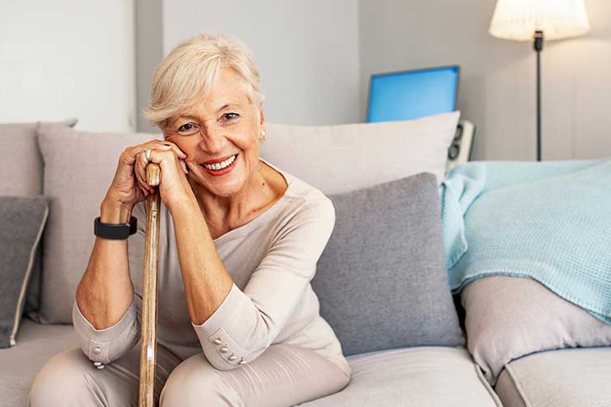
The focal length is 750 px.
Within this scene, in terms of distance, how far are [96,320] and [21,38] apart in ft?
8.29

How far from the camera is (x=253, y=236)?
1.56m

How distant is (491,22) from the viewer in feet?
10.1

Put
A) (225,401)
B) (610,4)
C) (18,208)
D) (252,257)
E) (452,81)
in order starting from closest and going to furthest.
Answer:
(225,401), (252,257), (18,208), (610,4), (452,81)

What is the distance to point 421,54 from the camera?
3.73 m

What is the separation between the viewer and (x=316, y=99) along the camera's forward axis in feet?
13.4

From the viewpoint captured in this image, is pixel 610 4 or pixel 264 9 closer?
pixel 610 4

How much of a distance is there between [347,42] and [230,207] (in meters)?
2.75

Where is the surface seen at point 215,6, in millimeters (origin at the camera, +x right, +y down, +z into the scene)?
(-453, -988, 3779)

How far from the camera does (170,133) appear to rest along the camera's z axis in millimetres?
1526

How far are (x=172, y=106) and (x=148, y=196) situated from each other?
0.60ft

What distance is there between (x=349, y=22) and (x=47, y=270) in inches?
104

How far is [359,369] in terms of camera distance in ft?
5.47

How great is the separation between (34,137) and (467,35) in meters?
2.12

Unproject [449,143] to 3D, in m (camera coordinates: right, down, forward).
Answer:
(0.40, -0.17, 2.09)

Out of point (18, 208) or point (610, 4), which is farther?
point (610, 4)

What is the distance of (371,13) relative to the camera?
4.05 m

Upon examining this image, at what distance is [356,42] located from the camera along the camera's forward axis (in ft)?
13.7

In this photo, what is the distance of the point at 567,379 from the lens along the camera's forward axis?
4.73ft

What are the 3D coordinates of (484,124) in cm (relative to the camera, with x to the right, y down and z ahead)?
(82, -37, 346)

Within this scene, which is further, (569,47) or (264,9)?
(264,9)

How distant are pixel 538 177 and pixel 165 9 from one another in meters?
2.23

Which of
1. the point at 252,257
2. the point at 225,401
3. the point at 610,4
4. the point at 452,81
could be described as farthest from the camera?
the point at 452,81
